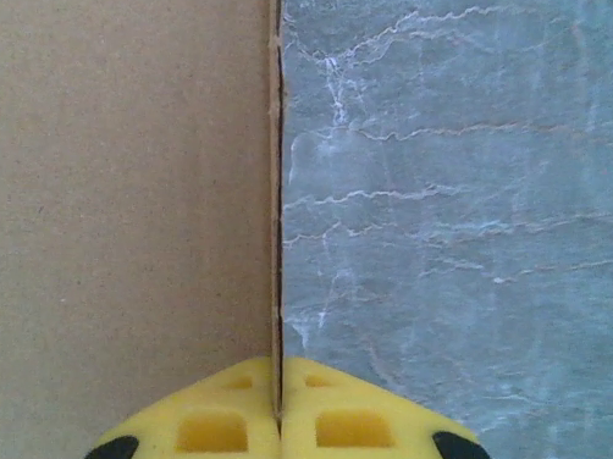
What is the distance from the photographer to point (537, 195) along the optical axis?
0.521ft

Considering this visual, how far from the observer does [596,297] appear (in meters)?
0.17

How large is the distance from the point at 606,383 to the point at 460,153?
0.331ft

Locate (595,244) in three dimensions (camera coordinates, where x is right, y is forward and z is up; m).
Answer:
(0.099, 0.169, -0.005)

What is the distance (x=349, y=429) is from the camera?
0.07m

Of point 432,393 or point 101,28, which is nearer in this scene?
point 101,28

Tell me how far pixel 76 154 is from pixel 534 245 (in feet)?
0.46

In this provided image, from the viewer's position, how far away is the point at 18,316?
4.44 inches

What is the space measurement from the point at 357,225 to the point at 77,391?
3.38 inches

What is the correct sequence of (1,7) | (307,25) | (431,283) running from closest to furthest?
1. (1,7)
2. (307,25)
3. (431,283)

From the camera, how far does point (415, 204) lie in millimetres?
144

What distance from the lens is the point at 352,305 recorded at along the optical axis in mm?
141

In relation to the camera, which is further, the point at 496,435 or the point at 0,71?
the point at 496,435

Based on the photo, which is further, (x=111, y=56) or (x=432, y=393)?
(x=432, y=393)

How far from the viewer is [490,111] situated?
15.0cm

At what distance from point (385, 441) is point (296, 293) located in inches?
2.61

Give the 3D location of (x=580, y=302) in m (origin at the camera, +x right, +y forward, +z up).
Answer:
(0.093, 0.169, -0.025)

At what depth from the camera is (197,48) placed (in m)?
0.12

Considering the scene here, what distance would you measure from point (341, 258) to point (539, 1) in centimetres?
10.4

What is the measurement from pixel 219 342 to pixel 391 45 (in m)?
0.10

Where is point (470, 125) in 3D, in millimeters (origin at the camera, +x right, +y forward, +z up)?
(50, 148, 32)

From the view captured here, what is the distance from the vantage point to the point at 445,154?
0.479ft

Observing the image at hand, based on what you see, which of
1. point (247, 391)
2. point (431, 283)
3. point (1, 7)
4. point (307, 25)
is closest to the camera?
point (247, 391)
